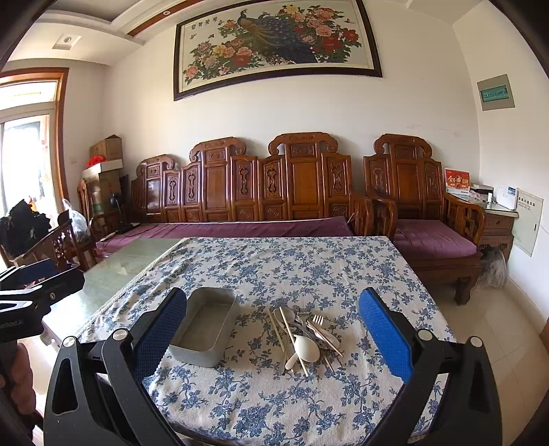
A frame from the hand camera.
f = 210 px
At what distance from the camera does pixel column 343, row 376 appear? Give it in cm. 30.1 cm
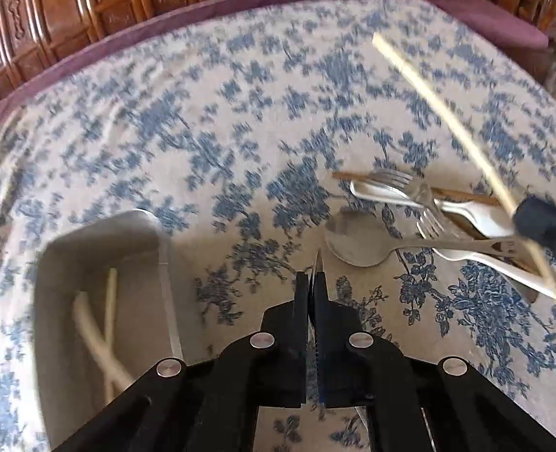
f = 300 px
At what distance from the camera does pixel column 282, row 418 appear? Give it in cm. 16.0 cm
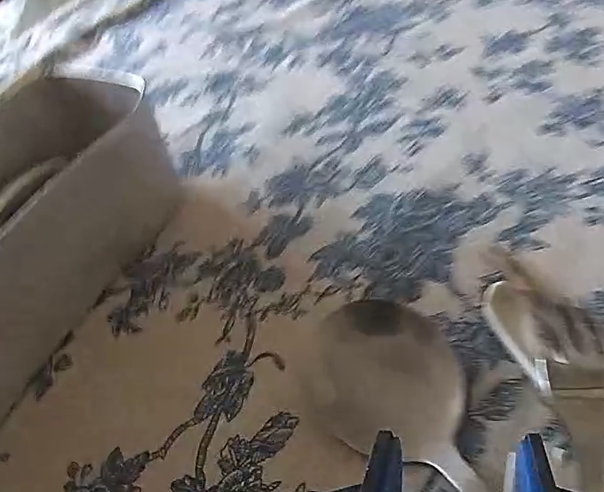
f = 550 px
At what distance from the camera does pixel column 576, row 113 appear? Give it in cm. 23.5 cm
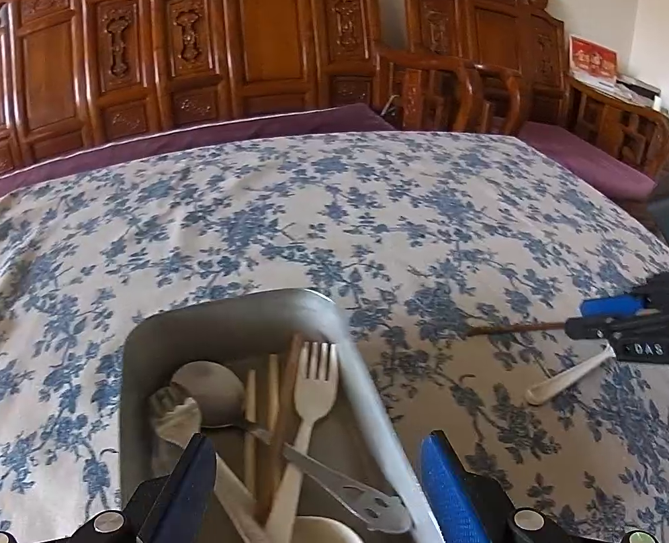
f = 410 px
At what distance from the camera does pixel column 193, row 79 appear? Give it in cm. 111.1 cm
